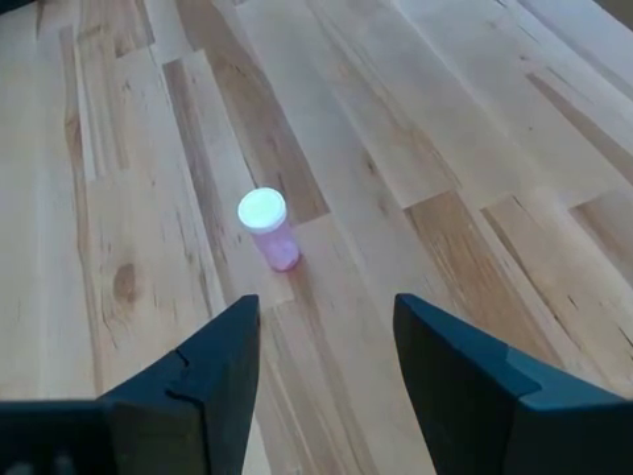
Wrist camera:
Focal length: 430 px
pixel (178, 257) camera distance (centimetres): 29.8
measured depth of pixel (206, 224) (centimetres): 30.9
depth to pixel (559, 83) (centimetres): 32.5
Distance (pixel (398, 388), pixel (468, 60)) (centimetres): 26.5
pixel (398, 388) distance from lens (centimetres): 23.7
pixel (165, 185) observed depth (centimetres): 33.3
